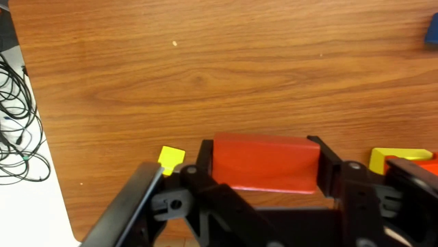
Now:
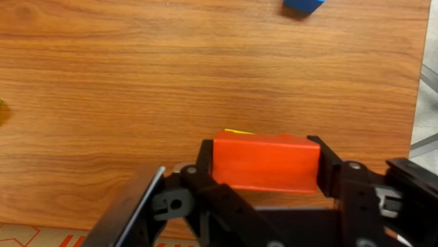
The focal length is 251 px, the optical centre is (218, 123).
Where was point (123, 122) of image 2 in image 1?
hidden
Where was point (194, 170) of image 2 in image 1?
on the gripper
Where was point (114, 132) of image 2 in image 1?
hidden
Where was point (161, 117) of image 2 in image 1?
hidden
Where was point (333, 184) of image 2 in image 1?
on the gripper
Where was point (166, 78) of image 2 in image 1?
[322, 116]
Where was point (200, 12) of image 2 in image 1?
[350, 59]
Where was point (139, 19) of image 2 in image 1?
[296, 72]
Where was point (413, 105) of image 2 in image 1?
out of view
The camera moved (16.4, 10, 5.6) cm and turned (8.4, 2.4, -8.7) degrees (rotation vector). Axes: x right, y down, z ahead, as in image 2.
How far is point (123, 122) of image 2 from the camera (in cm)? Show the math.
Match in image 1: hidden, so can't triangulate
Estimated depth: about 26.3 cm
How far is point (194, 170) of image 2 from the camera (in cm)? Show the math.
Match in image 1: it moves with the camera, so can't triangulate
Estimated depth: about 12.0 cm
